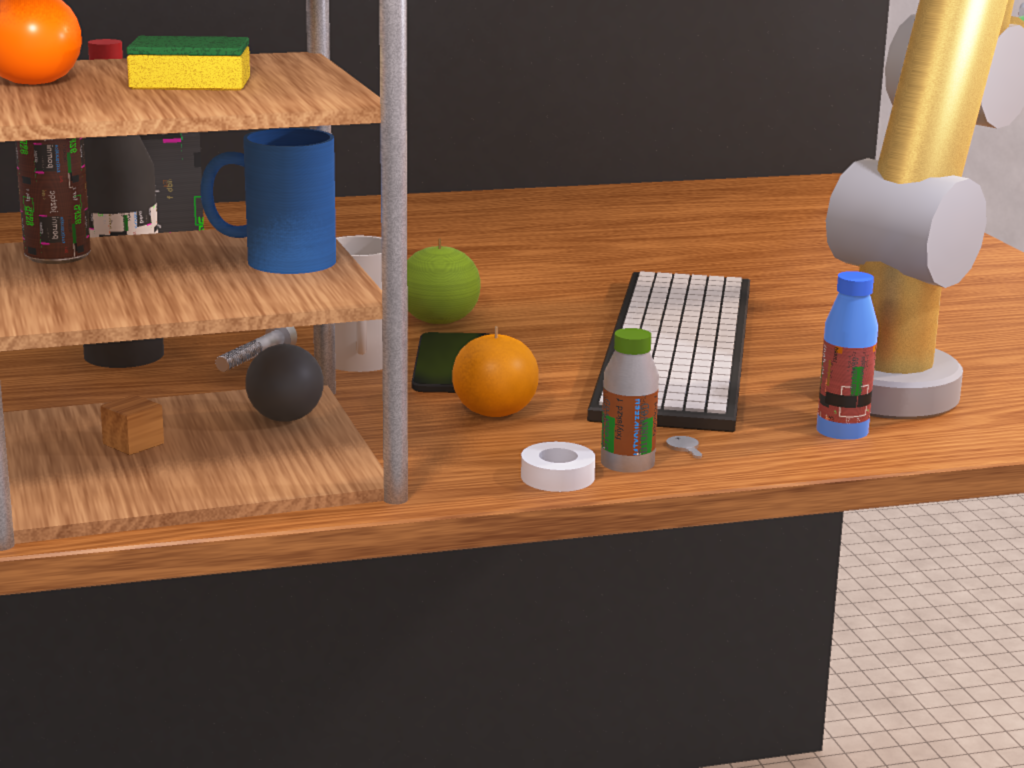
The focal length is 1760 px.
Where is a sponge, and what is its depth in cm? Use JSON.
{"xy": [188, 63], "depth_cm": 132.0}
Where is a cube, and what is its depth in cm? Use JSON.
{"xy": [132, 424], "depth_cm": 142.7}
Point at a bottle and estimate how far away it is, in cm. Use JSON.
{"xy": [630, 404], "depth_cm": 142.5}
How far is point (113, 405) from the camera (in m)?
1.441
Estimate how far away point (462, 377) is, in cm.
153.2
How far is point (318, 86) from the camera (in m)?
1.352
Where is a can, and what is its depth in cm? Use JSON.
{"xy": [53, 199], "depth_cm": 139.5}
